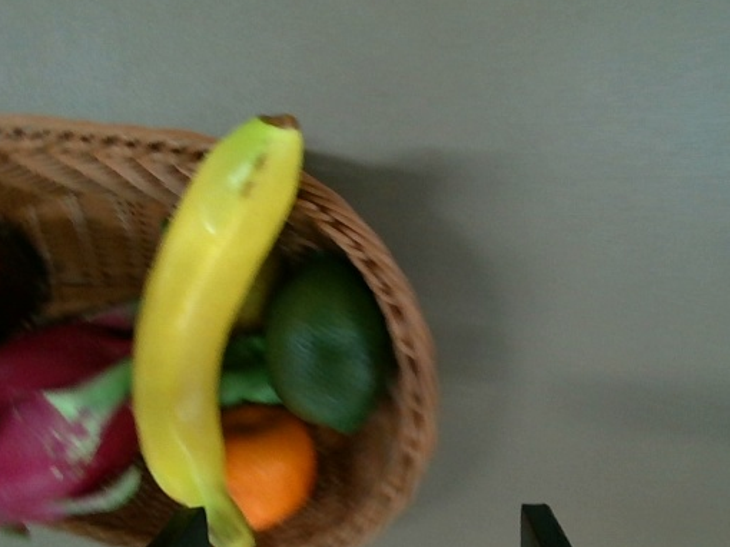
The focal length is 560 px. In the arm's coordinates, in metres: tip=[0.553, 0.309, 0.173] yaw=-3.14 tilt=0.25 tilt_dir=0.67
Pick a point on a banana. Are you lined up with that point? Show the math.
Banana: pixel (241, 195)
Where the gripper would land: (419, 385)
Error right in the image ~ -0.065 m
Error up in the image ~ 0.090 m
Image right, in the arm's axes = (cos(yaw), sin(yaw)) = (cos(-3.14), sin(-3.14)) = (-1.000, -0.002)
Image up, in the arm's axes = (-sin(yaw), cos(yaw)) = (0.002, -1.000)
Move = error right * image right + error up * image up = -0.065 * (-1.000, -0.002) + 0.090 * (0.002, -1.000) = (0.065, -0.090) m
New position = tip + move = (0.553, 0.309) + (0.065, -0.090) = (0.618, 0.219) m
Length of the move = sqrt(0.065**2 + (-0.090)**2) = 0.111 m
Lined up (within 0.02 m)? 0.111 >= 0.02, so no
